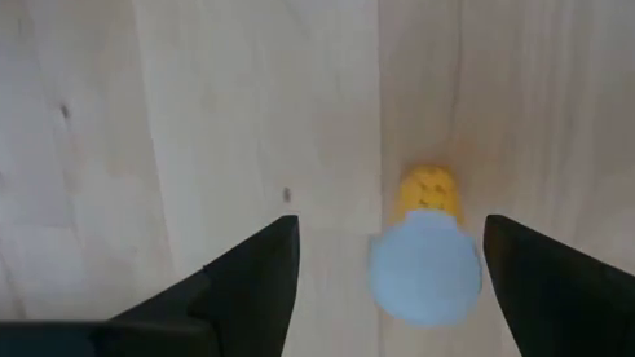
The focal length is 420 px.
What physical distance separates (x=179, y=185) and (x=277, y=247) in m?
0.103

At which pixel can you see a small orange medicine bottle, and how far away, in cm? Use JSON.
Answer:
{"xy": [424, 274], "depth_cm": 9.3}

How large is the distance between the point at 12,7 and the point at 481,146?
7.53 inches

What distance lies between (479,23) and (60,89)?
16.7 cm

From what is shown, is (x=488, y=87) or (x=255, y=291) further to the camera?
(x=488, y=87)

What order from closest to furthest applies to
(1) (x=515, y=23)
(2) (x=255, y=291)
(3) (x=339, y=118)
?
(2) (x=255, y=291), (1) (x=515, y=23), (3) (x=339, y=118)

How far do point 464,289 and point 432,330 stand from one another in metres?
0.083

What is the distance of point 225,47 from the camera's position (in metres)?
0.156

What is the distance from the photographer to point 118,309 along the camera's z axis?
20.5 centimetres

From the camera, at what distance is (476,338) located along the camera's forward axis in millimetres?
161

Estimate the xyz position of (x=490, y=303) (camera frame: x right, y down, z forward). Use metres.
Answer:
(0.066, 0.048, 0.155)

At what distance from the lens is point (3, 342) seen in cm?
3.9

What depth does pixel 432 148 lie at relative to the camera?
145mm

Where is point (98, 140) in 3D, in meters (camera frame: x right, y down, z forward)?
(-0.090, -0.016, 0.182)

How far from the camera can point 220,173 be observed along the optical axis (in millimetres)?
171

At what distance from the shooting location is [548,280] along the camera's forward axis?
2.93 inches

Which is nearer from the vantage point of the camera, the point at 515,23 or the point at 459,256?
the point at 459,256

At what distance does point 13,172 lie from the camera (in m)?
0.199
